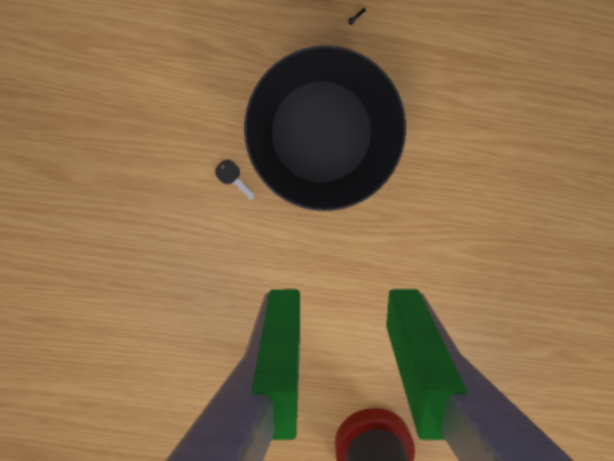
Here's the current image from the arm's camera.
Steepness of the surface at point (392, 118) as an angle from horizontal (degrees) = 79
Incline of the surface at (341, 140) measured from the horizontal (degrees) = 0
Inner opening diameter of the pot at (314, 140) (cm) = 13.0
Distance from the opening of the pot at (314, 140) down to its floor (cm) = 7.3
